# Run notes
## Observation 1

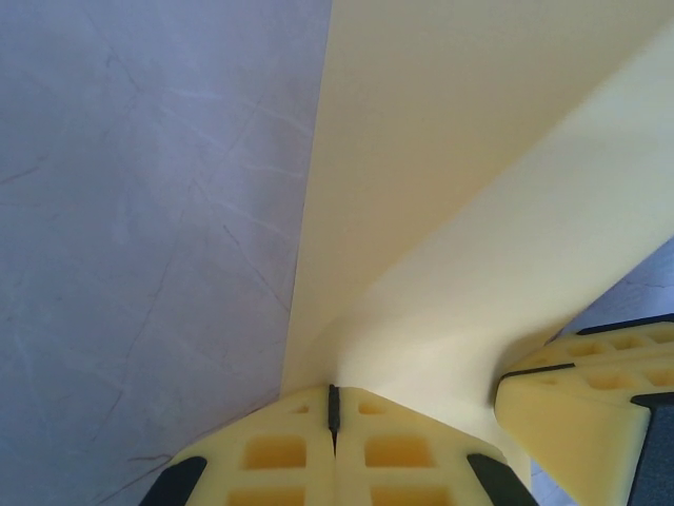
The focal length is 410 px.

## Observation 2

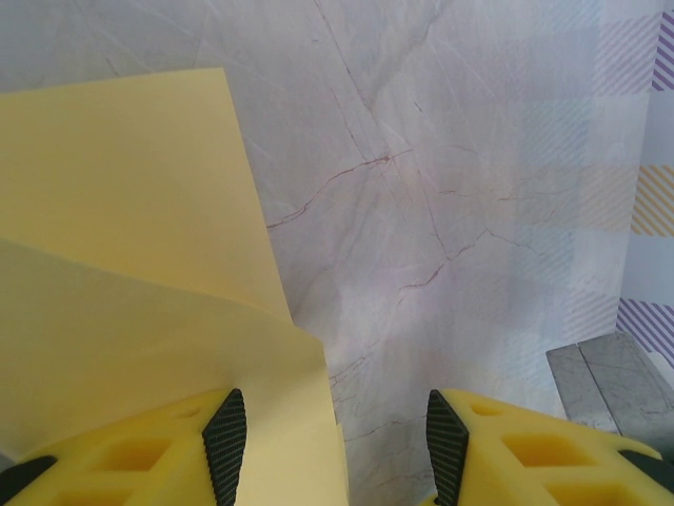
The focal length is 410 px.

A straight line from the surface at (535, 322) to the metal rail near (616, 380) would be 165 mm long.
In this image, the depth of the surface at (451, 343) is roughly 178 mm.
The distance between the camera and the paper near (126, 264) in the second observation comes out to 75 mm.
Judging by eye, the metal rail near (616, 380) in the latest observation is 107 mm from the camera.
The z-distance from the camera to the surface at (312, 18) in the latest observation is 97 mm.
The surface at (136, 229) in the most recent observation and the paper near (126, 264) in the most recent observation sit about 7 mm from each other.
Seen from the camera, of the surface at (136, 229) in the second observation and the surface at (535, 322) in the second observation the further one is the surface at (535, 322) in the second observation.
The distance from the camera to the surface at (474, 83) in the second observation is 159 mm.
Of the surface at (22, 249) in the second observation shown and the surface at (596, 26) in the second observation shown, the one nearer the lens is the surface at (22, 249) in the second observation shown.
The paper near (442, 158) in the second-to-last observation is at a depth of 91 mm.
